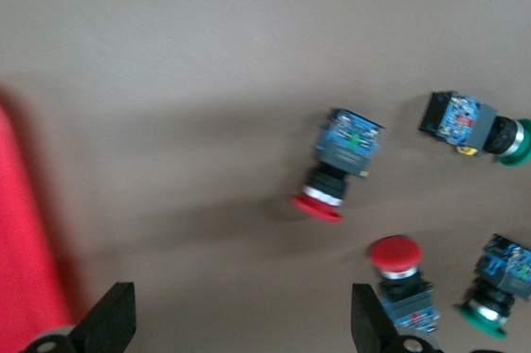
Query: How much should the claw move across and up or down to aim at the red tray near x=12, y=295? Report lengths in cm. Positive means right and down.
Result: (-18.2, 5.5)
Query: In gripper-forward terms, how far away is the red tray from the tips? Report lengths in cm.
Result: 10.5
